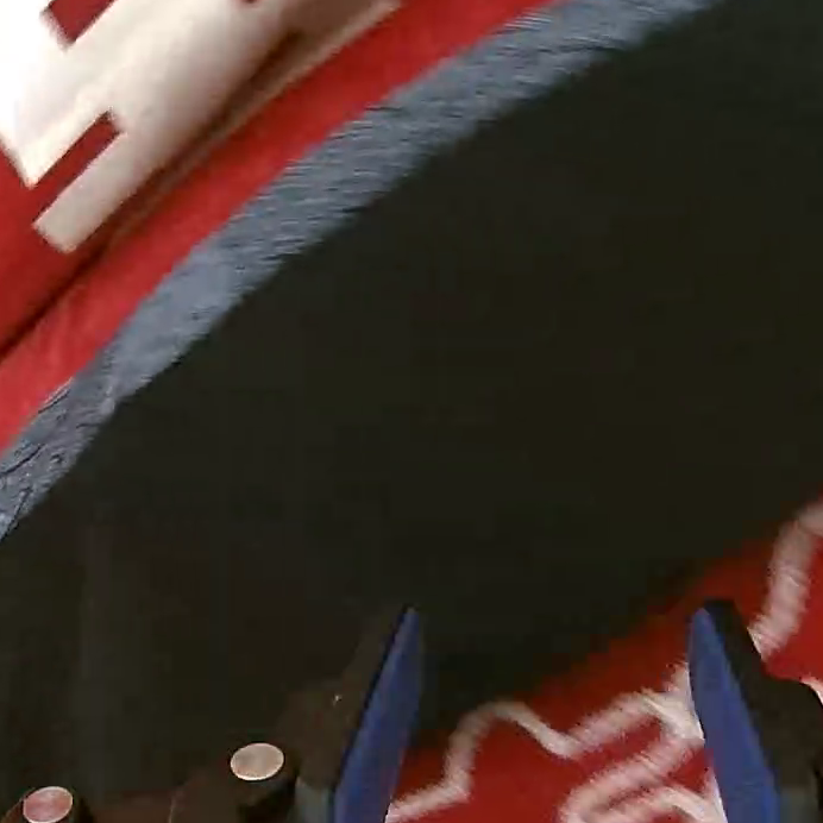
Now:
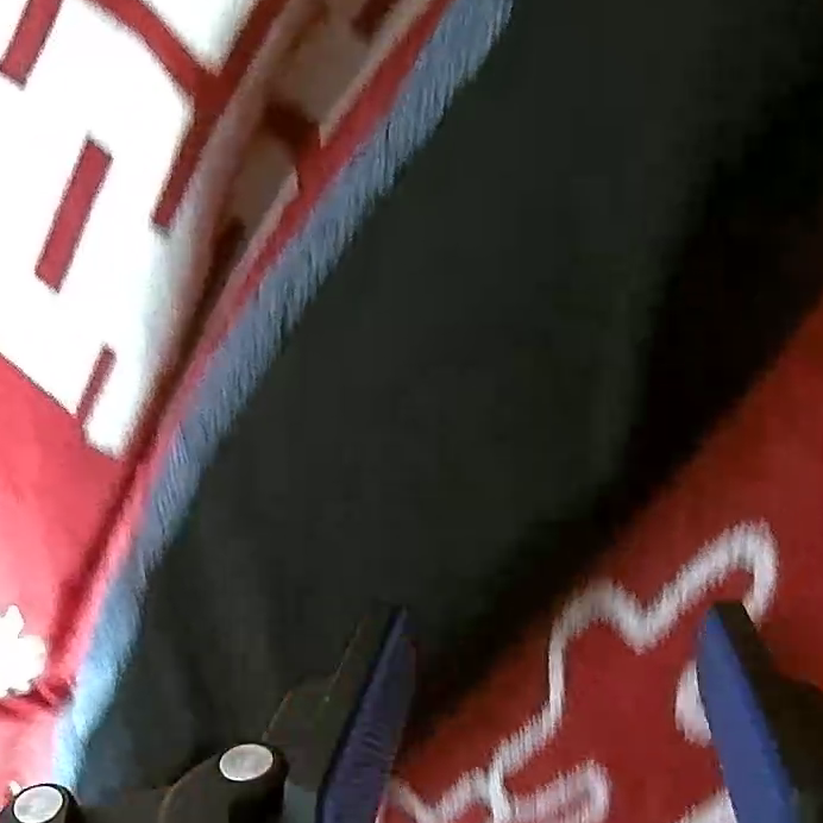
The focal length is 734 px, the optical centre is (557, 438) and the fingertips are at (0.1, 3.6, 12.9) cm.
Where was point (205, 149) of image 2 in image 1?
out of view
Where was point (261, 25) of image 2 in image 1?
out of view
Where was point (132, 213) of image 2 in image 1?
out of view
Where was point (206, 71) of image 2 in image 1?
out of view
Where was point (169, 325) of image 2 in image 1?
[192, 112]
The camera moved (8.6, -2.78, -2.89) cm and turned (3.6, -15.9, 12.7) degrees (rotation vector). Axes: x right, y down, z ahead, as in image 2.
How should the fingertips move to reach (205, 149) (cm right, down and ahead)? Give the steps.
In image 1: out of view, so can't triangulate
Estimated depth: about 24.5 cm
Right of the camera: about -13.7 cm
Down from the camera: about -11.2 cm
From the fingertips = (right, down, depth) - fingertips = (-13.7, -11.2, 24.5) - (0.1, 3.6, 12.9) = (-13.8, -14.8, 11.6) cm
Between the fingers? no
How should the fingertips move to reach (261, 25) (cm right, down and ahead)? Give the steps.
In image 1: out of view, so can't triangulate
Estimated depth: about 22.2 cm
Right of the camera: about -10.9 cm
Down from the camera: about -15.1 cm
From the fingertips = (right, down, depth) - fingertips = (-10.9, -15.1, 22.2) - (0.1, 3.6, 12.9) = (-11.0, -18.7, 9.3) cm
Between the fingers? no
